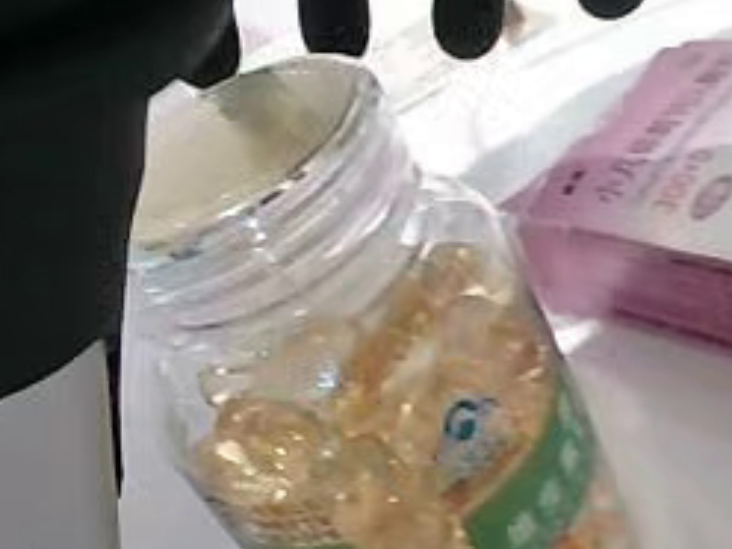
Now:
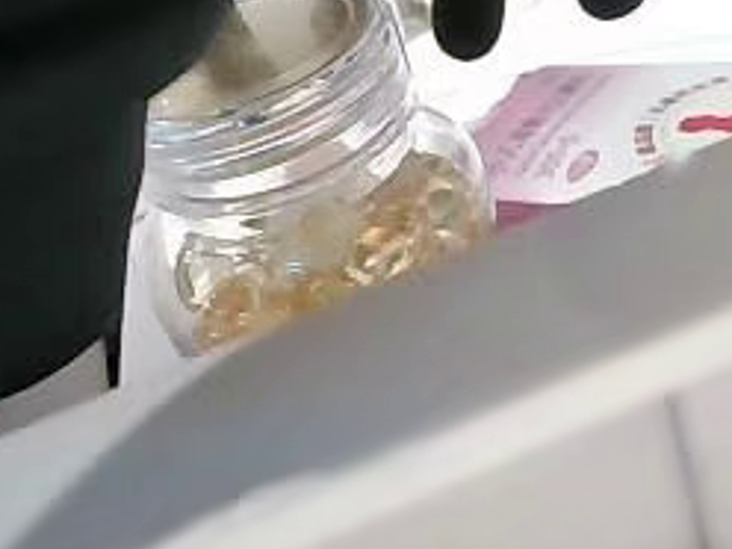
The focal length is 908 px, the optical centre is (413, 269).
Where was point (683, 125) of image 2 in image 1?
out of view
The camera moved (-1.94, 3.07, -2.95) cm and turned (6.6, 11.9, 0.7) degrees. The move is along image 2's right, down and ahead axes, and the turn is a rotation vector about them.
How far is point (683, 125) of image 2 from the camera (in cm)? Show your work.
Match in image 1: out of view, so can't triangulate
Depth ≈ 22.5 cm
